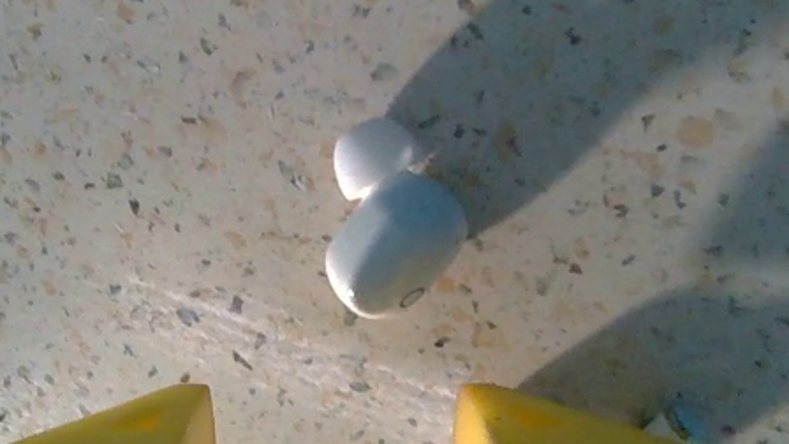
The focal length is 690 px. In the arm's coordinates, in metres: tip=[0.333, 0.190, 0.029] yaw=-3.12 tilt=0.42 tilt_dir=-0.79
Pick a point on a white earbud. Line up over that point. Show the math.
White earbud: pixel (404, 235)
Going straight down, the gripper lands at: (367, 363)
Offset right in the picture ≈ 0.008 m
Offset up in the picture ≈ 0.024 m
Picture right, in the arm's axes = (cos(yaw), sin(yaw)) = (cos(-3.12), sin(-3.12)) = (-1.000, -0.022)
Picture up, in the arm's axes = (-sin(yaw), cos(yaw)) = (0.022, -1.000)
Move = offset right * picture right + offset up * picture up = 0.008 * (-1.000, -0.022) + 0.024 * (0.022, -1.000) = (-0.007, -0.024) m
Goal = tip + move = (0.333, 0.190) + (-0.007, -0.024) = (0.326, 0.166) m
Distance to move = sqrt((-0.007)^2 + (-0.024)^2) = 0.025 m
Lined up before moving (within 0.02 m)? 0.025 >= 0.02, so no
